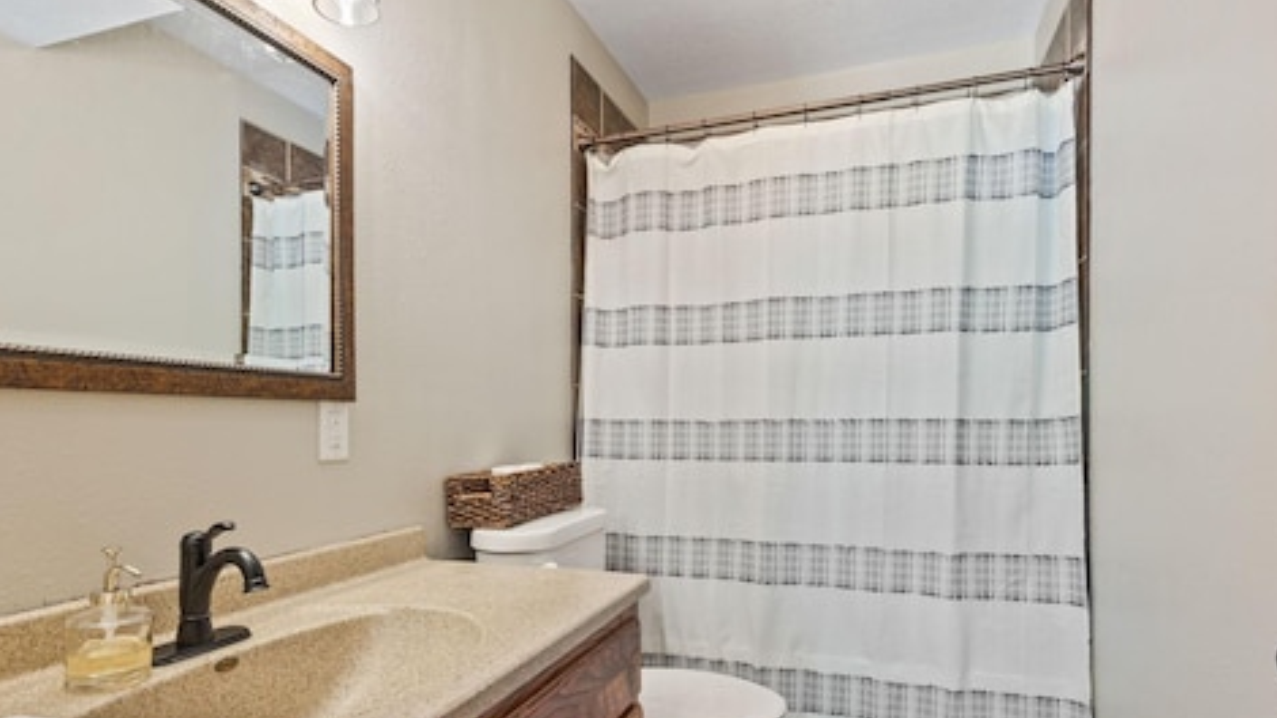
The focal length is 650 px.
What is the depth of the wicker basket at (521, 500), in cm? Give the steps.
Opposite edges: (444, 505), (582, 488)
Actual size ≈ 32.8 cm
Apparent size = √((582 - 444)² + (505 - 488)²) = 139 px
Depth = focal length · actual size / apparent size = 650 · 32.8 / 139 = 153.4 cm
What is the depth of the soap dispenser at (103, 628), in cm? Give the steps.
Opposite edges: (113, 547), (99, 692)
Actual size ≈ 17.6 cm
Apparent size = √((113 - 99)² + (692 - 547)²) = 146 px
Depth = focal length · actual size / apparent size = 650 · 17.6 / 146 = 78.4 cm
